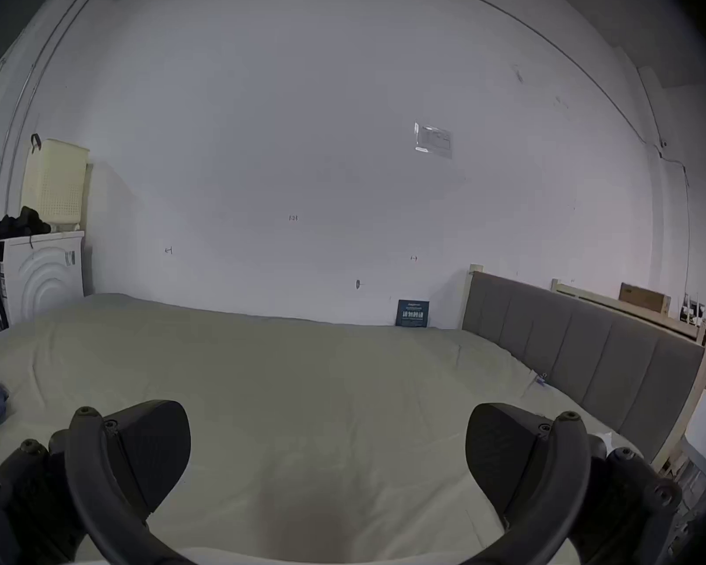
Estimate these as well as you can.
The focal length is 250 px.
**Please tell me the depth of point [463, 258] as seen from the camera. Tell me briefly.**
Somewhere near 1274 millimeters.

**Please tell me the depth of point [471, 232] as seen from the camera. Tell me briefly.**
Somewhere near 1259 millimeters.

**Please tell me the depth of point [342, 121] as seen from the camera. Tell me briefly.**
Somewhere near 1063 millimeters.

**Please tell me the depth of point [392, 235] as seen from the camera. Tell me briefly.**
Somewhere near 1195 millimeters.

**Please tell me the depth of point [279, 222] as seen from the camera. Tell me briefly.**
Somewhere near 1102 millimeters.

